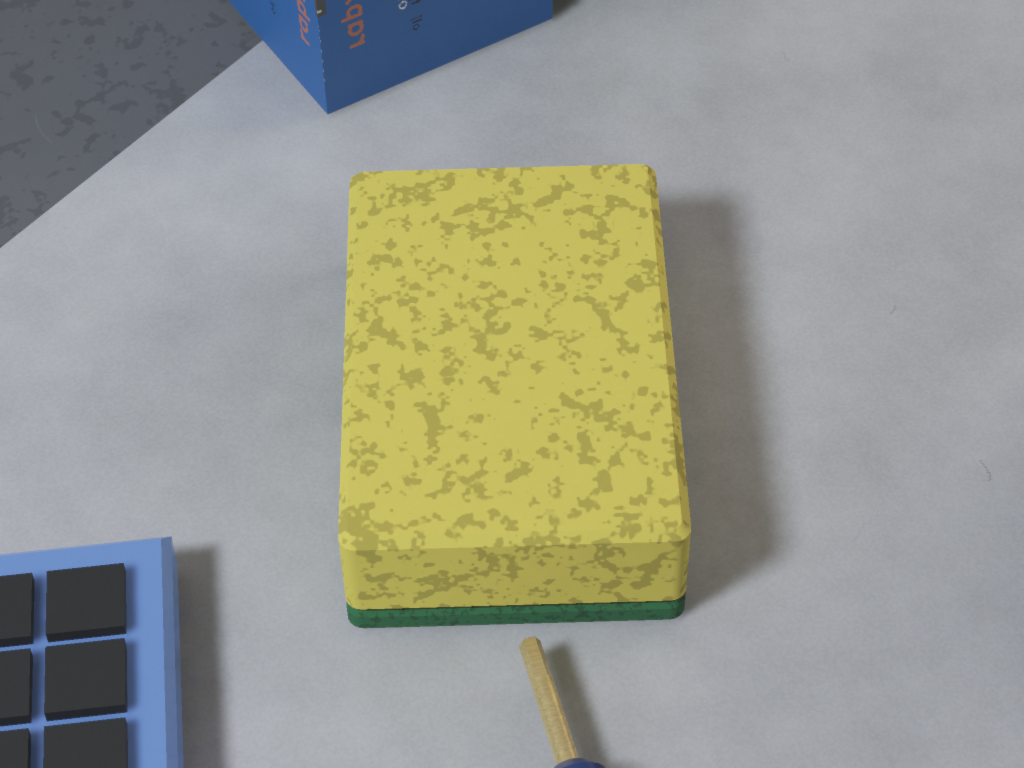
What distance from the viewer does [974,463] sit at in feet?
1.618

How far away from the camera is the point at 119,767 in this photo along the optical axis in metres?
0.425

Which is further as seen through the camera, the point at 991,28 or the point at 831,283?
the point at 991,28

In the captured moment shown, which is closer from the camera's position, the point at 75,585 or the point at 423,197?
the point at 75,585

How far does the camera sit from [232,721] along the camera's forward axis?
0.451 m

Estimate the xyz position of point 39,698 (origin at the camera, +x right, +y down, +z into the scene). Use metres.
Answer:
(-0.095, 0.063, 0.439)

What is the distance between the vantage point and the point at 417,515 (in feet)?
1.466

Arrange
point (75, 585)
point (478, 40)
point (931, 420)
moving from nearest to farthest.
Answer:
point (75, 585) < point (931, 420) < point (478, 40)

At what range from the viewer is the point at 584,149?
0.562 metres

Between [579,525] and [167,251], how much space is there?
15.0 centimetres

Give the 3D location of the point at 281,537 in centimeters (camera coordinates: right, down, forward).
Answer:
(-5.1, 3.4, 48.2)

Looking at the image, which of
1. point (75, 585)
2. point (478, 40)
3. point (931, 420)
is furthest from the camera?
point (478, 40)

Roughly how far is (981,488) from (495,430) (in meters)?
0.113

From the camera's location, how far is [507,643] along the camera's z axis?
0.463 meters

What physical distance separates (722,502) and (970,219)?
0.364ft

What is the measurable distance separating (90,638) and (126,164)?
157 mm

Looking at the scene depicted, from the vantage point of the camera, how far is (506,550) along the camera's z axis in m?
0.445

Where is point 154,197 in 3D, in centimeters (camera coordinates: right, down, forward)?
(-9.0, -4.7, 55.3)

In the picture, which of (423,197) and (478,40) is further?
(478,40)

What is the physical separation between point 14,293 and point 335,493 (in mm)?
102

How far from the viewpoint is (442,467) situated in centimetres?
45.5

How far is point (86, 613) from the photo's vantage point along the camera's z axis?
449 mm
